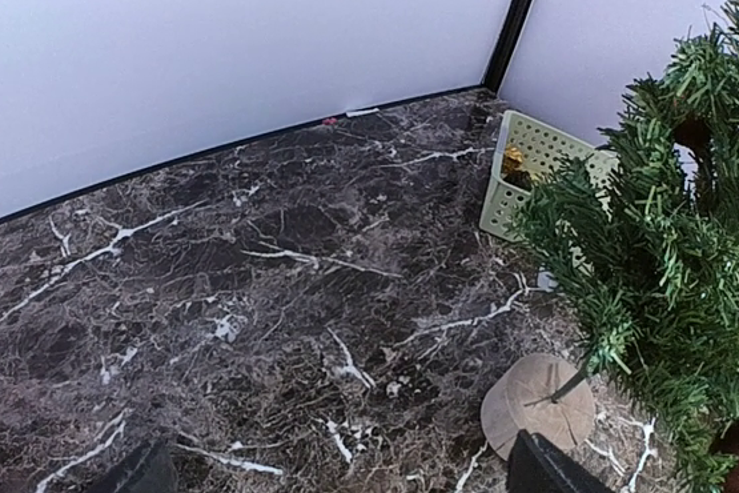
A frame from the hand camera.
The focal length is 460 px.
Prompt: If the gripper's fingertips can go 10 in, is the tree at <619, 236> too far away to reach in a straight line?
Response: Nope

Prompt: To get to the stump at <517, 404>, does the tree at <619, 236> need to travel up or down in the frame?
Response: down

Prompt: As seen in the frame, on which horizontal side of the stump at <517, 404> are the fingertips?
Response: left

